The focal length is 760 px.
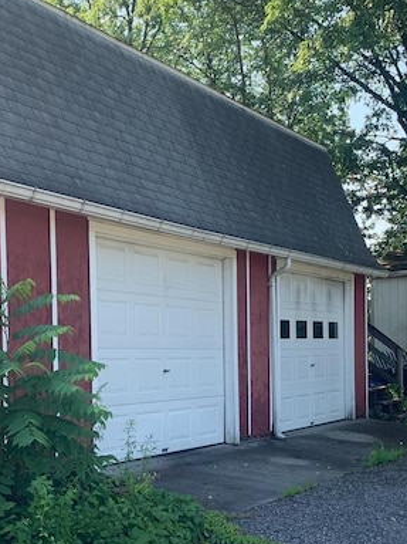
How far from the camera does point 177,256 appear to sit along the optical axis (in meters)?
9.17

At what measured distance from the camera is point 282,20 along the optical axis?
1898 centimetres

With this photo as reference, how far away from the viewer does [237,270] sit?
10151mm

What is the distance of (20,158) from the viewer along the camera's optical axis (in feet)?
22.3

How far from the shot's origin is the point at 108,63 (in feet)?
31.2

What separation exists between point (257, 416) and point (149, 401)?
2394 millimetres

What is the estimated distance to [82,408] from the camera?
4.95 metres

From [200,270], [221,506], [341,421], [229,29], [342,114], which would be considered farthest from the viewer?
[342,114]

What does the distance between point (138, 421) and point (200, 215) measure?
2571mm

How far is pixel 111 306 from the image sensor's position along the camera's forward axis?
318 inches

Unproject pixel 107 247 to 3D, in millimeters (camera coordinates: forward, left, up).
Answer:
(8125, 1022, 235)

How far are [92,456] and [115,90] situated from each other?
5.31 metres

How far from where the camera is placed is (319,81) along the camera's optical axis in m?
25.8

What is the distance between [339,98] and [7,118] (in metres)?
21.3

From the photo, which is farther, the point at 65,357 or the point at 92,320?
the point at 92,320

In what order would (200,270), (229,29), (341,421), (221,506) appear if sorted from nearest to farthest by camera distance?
(221,506)
(200,270)
(341,421)
(229,29)

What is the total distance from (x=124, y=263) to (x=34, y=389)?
11.3 ft

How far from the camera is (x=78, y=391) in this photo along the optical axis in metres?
4.89

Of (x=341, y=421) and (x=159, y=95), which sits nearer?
(x=159, y=95)

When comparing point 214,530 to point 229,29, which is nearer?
point 214,530

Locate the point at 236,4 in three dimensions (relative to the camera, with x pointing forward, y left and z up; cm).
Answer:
(1980, -79, 643)

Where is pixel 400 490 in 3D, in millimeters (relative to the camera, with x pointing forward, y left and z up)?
(7563, -2021, -2234)

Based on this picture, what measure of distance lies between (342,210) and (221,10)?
8180mm
